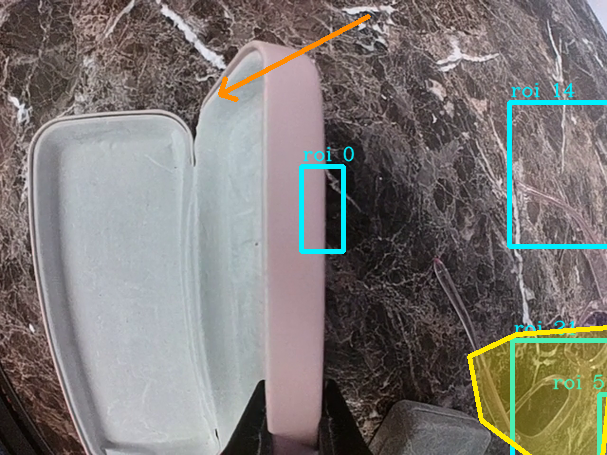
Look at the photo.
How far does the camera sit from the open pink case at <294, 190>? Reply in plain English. The open pink case at <294, 190> is at a depth of 6.2cm.
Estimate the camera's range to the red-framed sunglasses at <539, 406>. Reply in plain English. Relative to the camera, the red-framed sunglasses at <539, 406> sit at a depth of 18.7cm.
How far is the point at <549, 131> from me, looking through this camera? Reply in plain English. The camera sees the point at <549, 131> at a depth of 19.9cm.
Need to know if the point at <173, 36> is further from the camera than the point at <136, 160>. yes
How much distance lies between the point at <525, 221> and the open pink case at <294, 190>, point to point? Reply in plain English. The segment joining the point at <525, 221> and the open pink case at <294, 190> has a length of 20.7cm.
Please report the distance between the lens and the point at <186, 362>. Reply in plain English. The range from the camera to the point at <186, 362> is 14.0cm.
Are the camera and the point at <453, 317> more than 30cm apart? no
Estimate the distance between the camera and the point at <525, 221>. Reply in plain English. Looking through the camera, the point at <525, 221> is about 18.9cm away.
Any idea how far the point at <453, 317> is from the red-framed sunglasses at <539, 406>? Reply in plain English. The 3D distance between the point at <453, 317> and the red-framed sunglasses at <539, 406> comes to 14.0cm.
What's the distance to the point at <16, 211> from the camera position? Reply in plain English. The point at <16, 211> sits 14.2cm from the camera.
